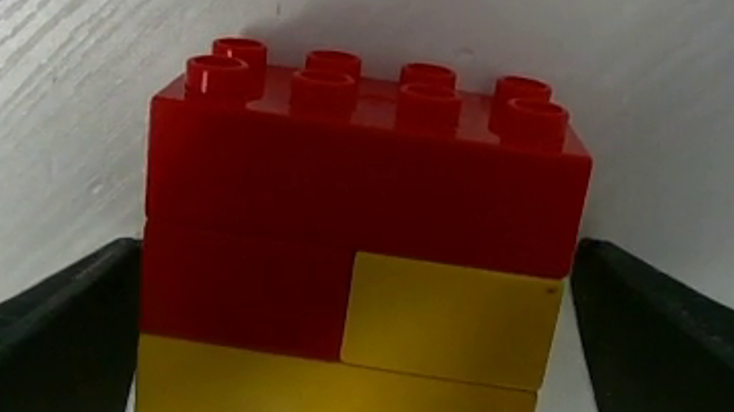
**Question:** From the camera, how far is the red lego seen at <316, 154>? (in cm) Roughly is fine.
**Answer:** 12 cm.

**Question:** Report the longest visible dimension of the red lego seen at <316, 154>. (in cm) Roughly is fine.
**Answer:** 6 cm.

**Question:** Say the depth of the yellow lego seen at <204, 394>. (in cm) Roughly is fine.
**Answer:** 13 cm.

